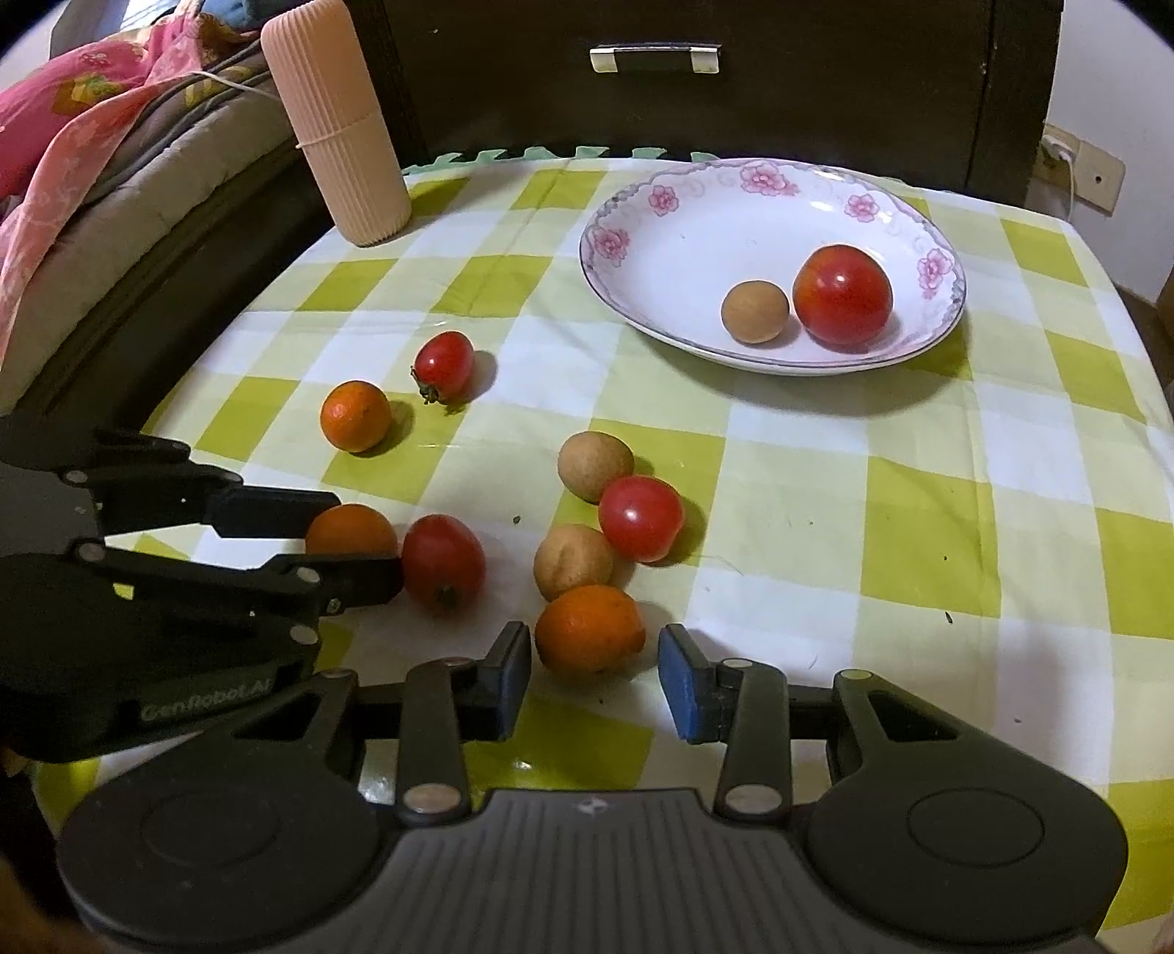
1. With the gripper opened to 0.7 inches, will the red fruit @ 442,555 fit between the fingers?
nope
2. which is nearer, the red fruit @ 442,555 or the flowered white plate
Reply in plain English.
Looks like the red fruit.
3. Measure how far the flowered white plate @ 670,243 and the red fruit @ 442,555 are from each other. Reply in plain English.
Roughly 8.0 inches.
